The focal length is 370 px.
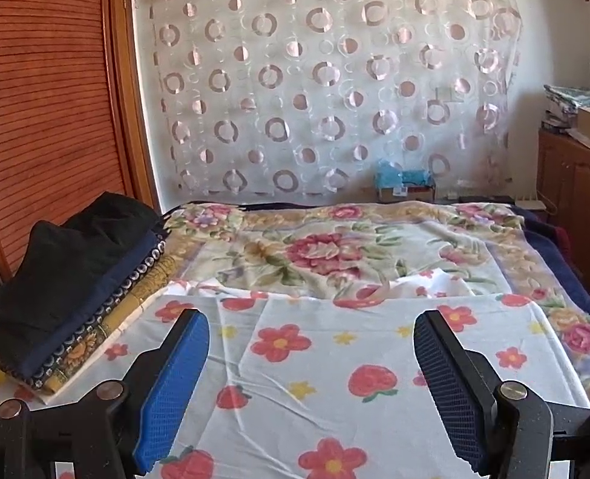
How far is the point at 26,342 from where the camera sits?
31.8 cm

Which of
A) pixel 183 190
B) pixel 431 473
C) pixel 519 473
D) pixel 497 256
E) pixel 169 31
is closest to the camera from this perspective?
pixel 519 473

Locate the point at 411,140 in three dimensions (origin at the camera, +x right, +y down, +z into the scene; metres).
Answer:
(0.648, -0.548, 1.977)

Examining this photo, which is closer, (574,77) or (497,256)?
(497,256)

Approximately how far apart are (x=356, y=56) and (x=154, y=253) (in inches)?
69.26

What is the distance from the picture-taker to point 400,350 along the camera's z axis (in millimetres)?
367

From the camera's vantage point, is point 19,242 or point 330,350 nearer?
point 330,350

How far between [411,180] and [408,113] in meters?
0.378

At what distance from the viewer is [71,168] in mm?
1067

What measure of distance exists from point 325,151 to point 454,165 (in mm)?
744

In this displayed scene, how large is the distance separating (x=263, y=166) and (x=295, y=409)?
6.532 ft

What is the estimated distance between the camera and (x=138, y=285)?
0.491 meters

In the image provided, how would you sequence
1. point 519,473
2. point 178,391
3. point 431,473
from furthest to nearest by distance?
point 431,473, point 178,391, point 519,473

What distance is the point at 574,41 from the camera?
59.69 inches

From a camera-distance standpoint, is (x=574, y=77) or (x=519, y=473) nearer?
(x=519, y=473)

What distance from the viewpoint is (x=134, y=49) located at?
2018mm

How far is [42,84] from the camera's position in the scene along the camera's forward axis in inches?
35.09

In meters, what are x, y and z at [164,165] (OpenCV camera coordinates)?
(-0.855, -0.477, 2.333)

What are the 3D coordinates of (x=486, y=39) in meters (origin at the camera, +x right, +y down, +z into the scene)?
(1.038, -1.087, 1.652)

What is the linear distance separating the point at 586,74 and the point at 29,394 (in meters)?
2.642

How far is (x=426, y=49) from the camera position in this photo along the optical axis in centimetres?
175.9

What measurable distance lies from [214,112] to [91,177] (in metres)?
1.130

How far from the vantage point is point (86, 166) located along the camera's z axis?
1.138m
